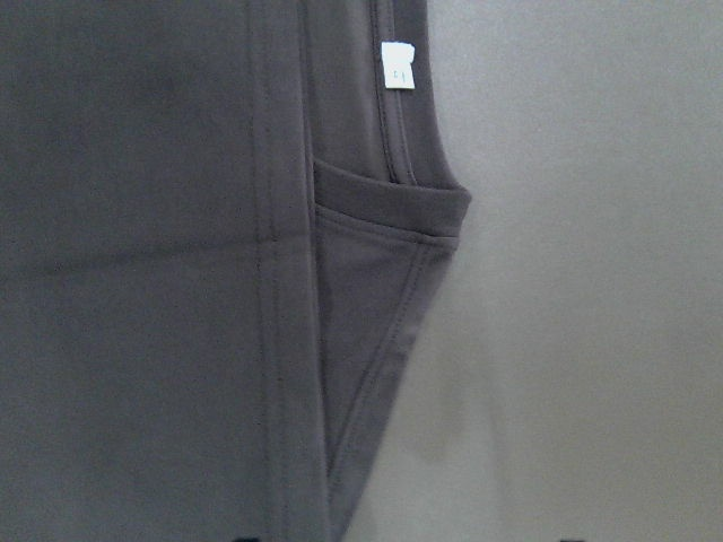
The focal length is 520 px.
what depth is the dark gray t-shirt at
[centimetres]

21.9

